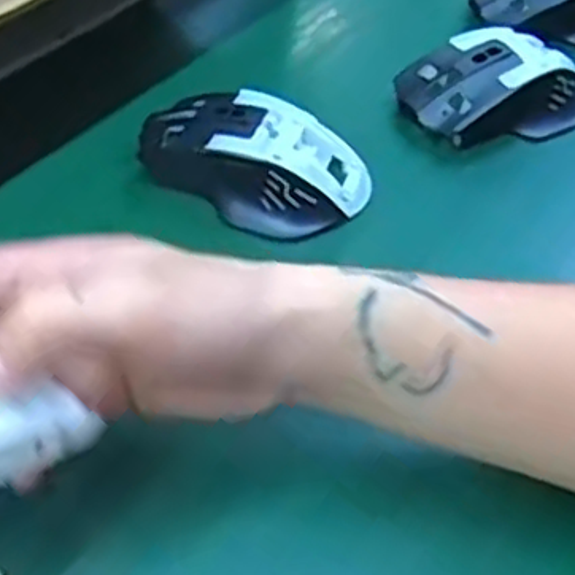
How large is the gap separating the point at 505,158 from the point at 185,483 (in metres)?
0.25

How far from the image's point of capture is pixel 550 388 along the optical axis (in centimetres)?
32.6

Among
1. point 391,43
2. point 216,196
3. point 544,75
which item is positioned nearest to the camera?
point 216,196

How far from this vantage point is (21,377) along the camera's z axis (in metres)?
0.28

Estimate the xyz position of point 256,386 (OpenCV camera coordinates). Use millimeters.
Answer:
(-11, 33, 331)

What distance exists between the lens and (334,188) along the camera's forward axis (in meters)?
0.46

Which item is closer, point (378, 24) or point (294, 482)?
point (294, 482)

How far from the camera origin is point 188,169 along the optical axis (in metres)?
0.46

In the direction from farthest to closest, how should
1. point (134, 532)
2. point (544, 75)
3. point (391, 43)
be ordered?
point (391, 43) → point (544, 75) → point (134, 532)

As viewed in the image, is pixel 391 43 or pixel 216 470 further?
pixel 391 43

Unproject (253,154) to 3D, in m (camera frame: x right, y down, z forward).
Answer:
(-0.016, -0.062, 0.446)

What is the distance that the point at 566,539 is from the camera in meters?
0.40

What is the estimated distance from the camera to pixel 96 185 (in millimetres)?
501

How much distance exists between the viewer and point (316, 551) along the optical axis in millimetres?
402

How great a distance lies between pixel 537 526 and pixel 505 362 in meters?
0.11

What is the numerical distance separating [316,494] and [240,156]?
15.4cm

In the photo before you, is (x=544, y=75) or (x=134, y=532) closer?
(x=134, y=532)

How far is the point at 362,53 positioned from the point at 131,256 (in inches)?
14.77

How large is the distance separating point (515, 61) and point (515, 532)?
0.806ft

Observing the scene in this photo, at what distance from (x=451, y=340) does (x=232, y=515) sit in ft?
0.44

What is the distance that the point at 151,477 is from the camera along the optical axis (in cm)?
40.8

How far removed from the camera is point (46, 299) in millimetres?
273

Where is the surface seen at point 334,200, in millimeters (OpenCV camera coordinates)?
(22, -42, 463)
